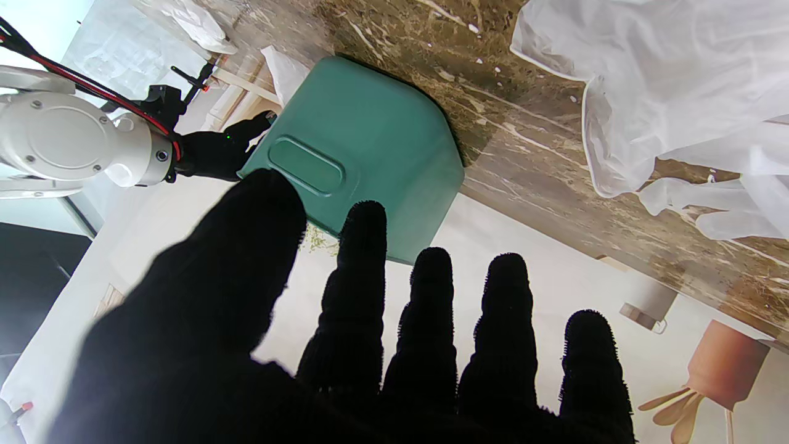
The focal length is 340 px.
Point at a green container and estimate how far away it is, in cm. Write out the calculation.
Position in the image: (357, 142)
Endpoints: (321, 228), (412, 87)
Apparent size = √((412 − 321)² + (228 − 87)²) = 168 px
Physical size ≈ 14.5 cm
Depth = focal length × physical size ÷ apparent size = 340 × 14.5 ÷ 168 = 29.3 cm
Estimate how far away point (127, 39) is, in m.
1.79
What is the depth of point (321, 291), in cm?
73.1
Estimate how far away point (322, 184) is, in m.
0.28
